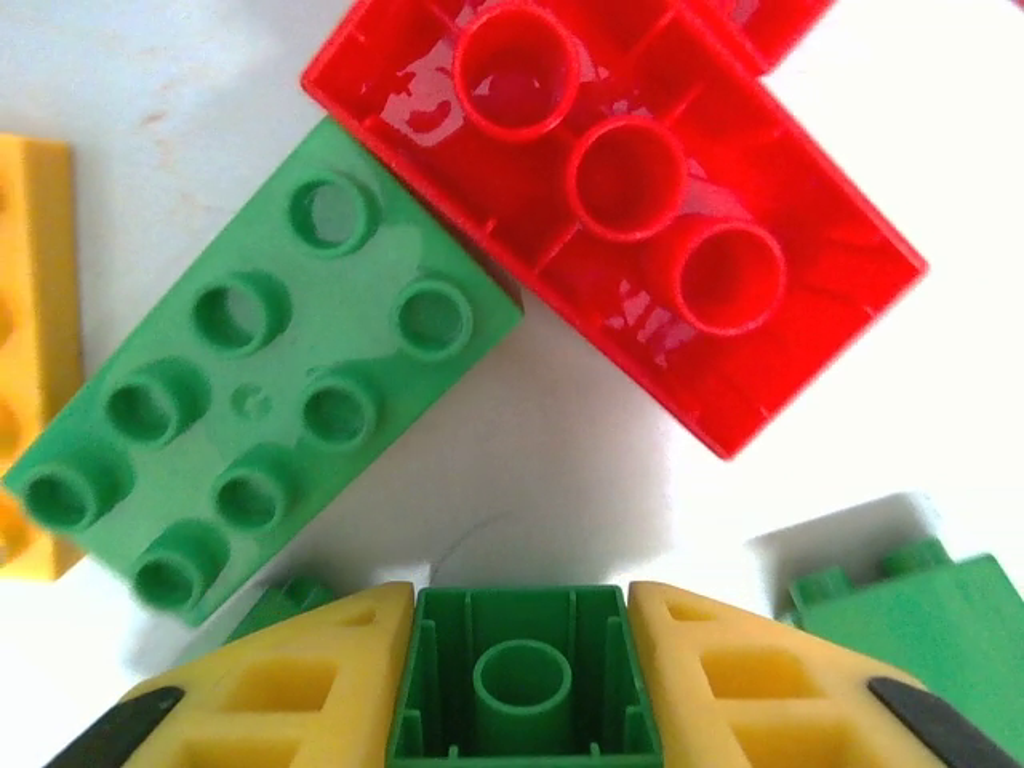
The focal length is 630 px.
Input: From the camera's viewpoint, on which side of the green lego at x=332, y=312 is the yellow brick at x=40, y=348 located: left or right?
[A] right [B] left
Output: [B]
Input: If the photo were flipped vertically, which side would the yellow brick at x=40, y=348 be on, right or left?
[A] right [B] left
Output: [B]
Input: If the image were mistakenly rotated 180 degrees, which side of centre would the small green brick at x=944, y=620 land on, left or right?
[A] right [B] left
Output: [B]
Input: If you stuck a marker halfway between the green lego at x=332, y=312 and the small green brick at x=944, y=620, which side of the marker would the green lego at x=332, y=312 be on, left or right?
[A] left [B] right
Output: [A]
